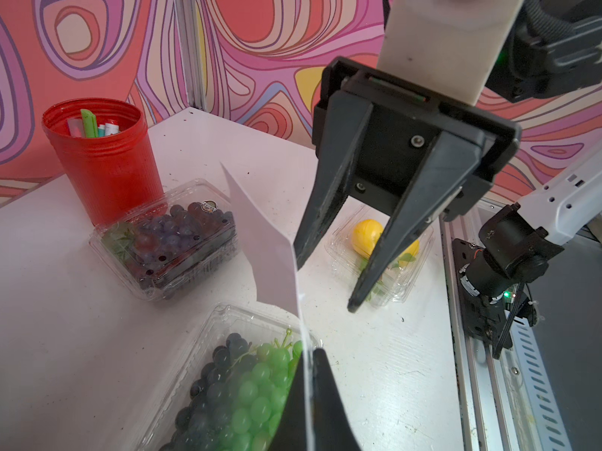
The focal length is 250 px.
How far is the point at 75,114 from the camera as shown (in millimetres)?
353

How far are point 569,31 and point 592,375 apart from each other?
0.468 meters

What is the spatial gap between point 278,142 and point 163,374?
52.8 centimetres

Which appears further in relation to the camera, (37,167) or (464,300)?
(37,167)

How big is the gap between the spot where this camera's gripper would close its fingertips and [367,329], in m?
0.291

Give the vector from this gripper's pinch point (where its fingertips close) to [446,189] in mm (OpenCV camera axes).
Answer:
(58, -64, 9)

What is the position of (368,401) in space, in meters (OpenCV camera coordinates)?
(0.081, 0.195, 0.299)

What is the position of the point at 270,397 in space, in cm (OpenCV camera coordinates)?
(-2.7, 14.8, 23.7)

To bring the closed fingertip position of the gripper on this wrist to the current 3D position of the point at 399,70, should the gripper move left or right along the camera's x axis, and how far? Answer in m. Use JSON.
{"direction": "right", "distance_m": 0.045}

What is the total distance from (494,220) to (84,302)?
57.1cm

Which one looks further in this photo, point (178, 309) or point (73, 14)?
point (73, 14)

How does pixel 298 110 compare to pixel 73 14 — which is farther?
pixel 298 110

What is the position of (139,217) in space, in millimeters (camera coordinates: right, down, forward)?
(-218, -10, 353)

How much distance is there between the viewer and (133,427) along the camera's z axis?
25.7cm

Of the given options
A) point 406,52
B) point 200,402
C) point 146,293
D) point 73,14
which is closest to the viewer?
point 406,52

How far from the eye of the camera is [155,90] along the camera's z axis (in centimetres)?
63.1

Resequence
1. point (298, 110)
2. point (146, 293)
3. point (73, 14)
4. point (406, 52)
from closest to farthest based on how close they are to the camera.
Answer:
point (406, 52) < point (146, 293) < point (73, 14) < point (298, 110)

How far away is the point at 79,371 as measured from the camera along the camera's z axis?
0.924 ft

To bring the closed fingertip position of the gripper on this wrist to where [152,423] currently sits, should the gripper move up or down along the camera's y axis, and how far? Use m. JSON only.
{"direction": "down", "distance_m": 0.131}

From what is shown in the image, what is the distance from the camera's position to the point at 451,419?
0.298 metres

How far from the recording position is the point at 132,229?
34.1 centimetres

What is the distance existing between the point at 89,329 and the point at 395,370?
1.237 ft

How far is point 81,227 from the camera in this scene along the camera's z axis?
0.403m

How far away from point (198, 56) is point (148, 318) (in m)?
0.659

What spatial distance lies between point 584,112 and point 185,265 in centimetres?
77.5

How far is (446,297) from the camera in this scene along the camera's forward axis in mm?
415

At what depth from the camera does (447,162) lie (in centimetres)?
10.7
